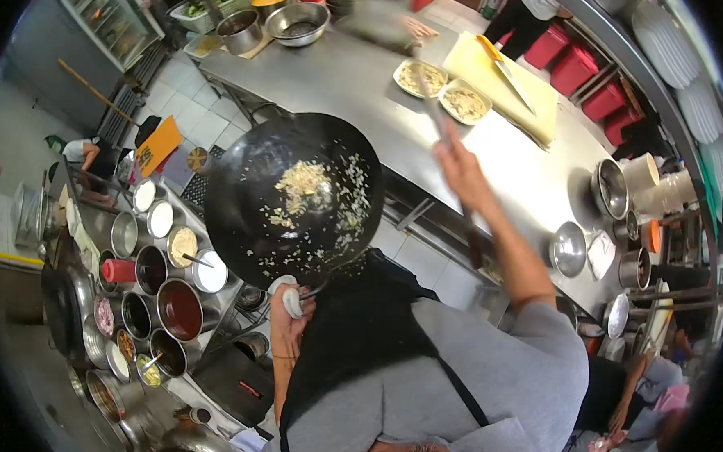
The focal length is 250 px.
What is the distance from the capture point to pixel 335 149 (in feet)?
2.052

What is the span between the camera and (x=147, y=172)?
105.2 centimetres

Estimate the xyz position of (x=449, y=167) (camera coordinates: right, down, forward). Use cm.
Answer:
(13.4, -8.8, 36.1)

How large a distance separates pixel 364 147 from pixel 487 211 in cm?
33.2

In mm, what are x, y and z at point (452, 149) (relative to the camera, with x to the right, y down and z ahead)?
(141, -117, 361)

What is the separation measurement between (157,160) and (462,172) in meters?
1.539

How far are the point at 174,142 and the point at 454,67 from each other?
142.9cm

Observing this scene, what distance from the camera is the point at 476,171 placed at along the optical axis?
0.343 metres

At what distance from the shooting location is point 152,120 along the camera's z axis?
1.400 meters

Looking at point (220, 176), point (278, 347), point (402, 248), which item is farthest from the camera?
point (402, 248)

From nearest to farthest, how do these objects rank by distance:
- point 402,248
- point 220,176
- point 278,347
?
point 278,347, point 220,176, point 402,248

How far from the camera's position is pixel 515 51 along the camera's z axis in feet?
4.459

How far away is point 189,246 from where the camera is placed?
570 mm

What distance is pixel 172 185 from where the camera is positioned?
1361mm

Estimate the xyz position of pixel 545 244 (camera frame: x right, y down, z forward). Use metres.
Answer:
(0.522, 0.061, 0.577)

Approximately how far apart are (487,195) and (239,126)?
163.6cm

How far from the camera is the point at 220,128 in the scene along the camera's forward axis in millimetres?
1475

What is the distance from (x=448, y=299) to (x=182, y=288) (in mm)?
1338

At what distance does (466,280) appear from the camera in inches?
52.31

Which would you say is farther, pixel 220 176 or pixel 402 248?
pixel 402 248

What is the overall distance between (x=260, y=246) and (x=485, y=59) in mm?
938

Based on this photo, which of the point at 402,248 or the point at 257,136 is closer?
the point at 257,136
